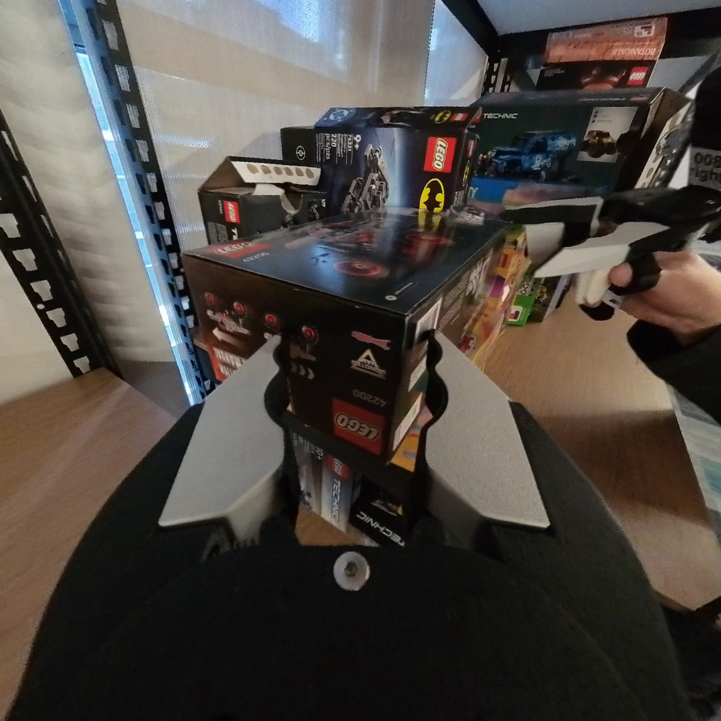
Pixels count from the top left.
Compare the surface at x=17, y=567 with the surface at x=343, y=341: which one is closer to the camera? Answer in a sentence.
Answer:
Between the surface at x=17, y=567 and the surface at x=343, y=341, the one more in the foreground is the surface at x=343, y=341.
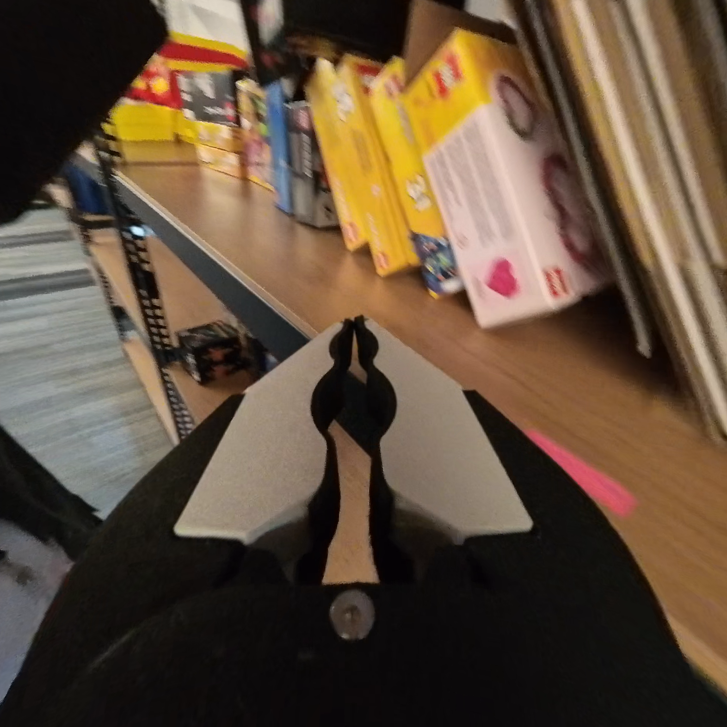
Compare the surface at x=533, y=255 with the surface at x=135, y=185: which one is closer to the camera? Answer in a sentence.
Answer:
Between the surface at x=533, y=255 and the surface at x=135, y=185, the one more in the foreground is the surface at x=533, y=255.
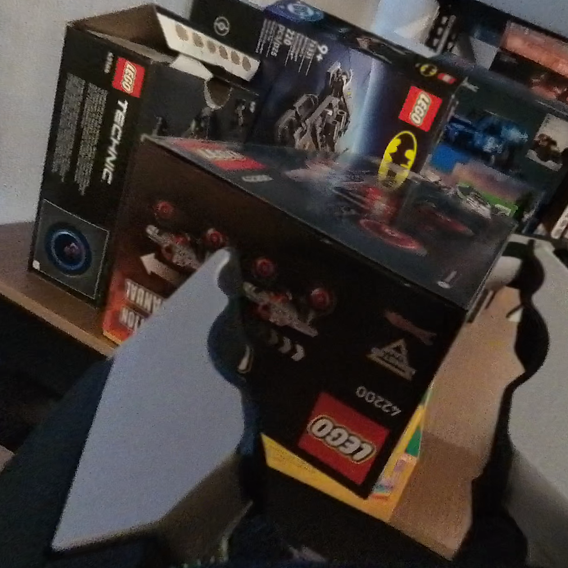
Compare the surface at x=296, y=94 with the surface at x=245, y=151: which one is closer to the camera? Answer in a sentence.
Answer:
Between the surface at x=296, y=94 and the surface at x=245, y=151, the one more in the foreground is the surface at x=245, y=151.
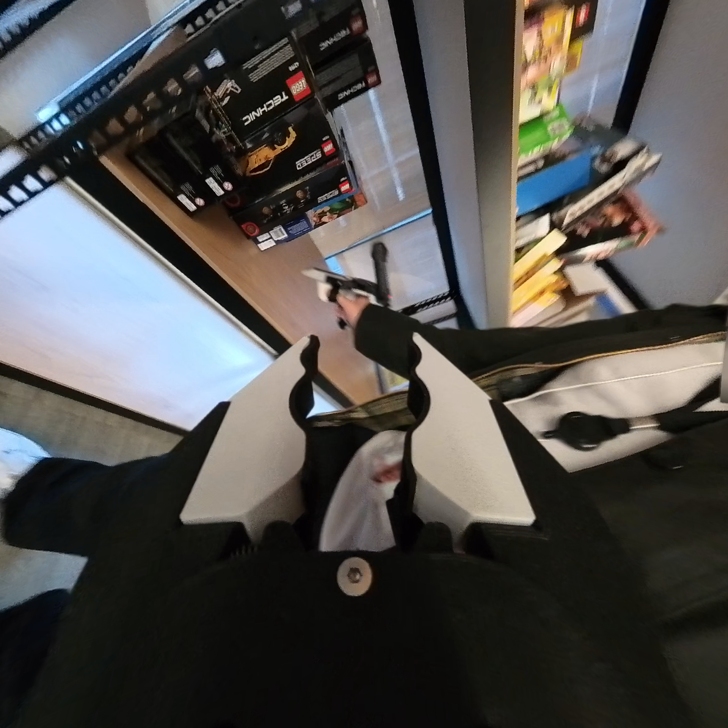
Compare the surface at x=216, y=364 with the surface at x=700, y=693: which one is closer to the camera? Answer in a sentence.
Answer:
Between the surface at x=216, y=364 and the surface at x=700, y=693, the one more in the foreground is the surface at x=700, y=693.
